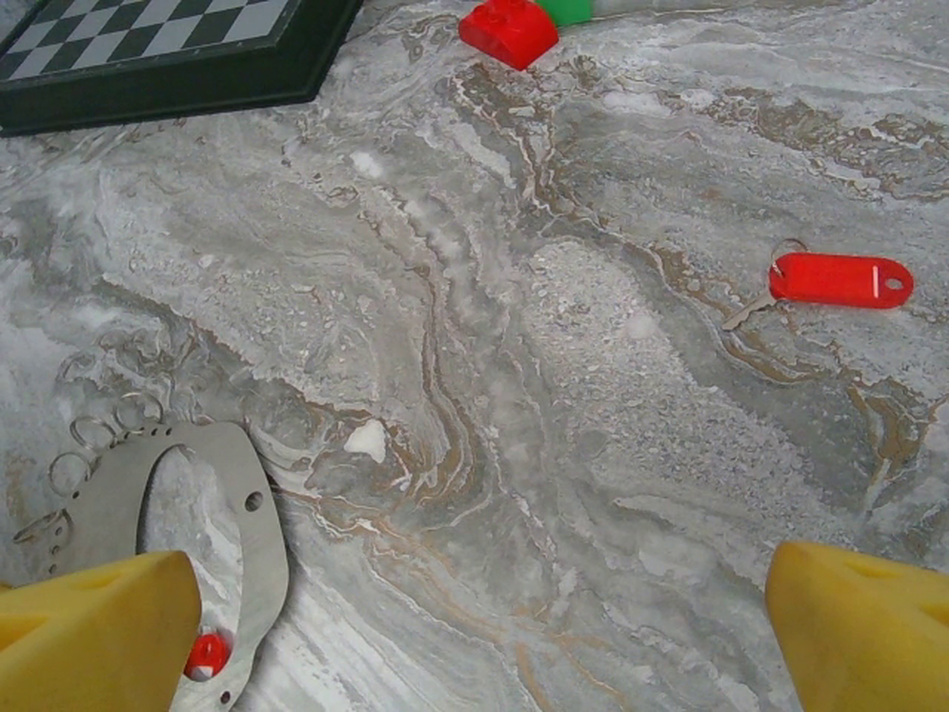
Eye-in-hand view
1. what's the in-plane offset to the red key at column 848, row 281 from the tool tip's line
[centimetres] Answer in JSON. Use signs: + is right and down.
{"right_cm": 14.1, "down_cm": -0.5}
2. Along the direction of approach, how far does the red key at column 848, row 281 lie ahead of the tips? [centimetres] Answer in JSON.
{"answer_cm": 13.9}
